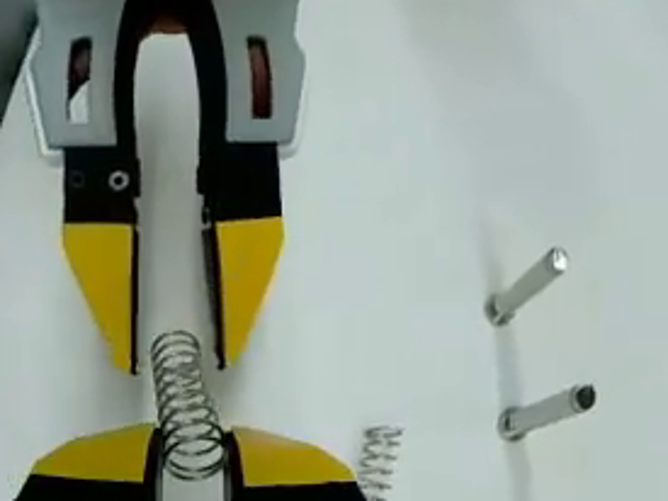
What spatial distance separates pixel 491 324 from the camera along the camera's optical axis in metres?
0.251

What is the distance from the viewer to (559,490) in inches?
8.60

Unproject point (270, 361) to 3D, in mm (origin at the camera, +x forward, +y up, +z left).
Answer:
(220, -48, 26)

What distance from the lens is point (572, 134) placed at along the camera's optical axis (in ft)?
1.103

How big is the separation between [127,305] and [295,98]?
0.079m

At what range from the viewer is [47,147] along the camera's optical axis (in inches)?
4.91

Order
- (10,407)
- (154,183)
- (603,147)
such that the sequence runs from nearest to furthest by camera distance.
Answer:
(10,407) → (154,183) → (603,147)

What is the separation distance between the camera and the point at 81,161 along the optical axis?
12.8 cm

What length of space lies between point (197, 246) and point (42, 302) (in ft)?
0.257

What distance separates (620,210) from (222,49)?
0.290 metres

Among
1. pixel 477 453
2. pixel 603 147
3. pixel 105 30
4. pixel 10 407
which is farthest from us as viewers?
pixel 603 147

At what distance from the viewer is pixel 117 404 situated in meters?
0.195

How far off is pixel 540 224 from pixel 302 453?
23.6 cm

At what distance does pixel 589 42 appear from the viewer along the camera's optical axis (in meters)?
0.408

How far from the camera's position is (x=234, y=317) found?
0.148 meters

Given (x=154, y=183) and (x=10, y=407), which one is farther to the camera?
(x=154, y=183)

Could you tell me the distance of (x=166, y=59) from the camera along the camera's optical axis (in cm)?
29.3

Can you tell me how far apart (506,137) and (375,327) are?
0.162 m

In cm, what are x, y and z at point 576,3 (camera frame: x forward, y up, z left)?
(44.5, 23.4, -26.7)

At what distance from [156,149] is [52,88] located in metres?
0.137

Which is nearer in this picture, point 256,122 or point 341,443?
point 256,122

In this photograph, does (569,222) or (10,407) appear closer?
(10,407)

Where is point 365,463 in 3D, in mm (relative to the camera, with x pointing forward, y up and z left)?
(204, -88, -17)
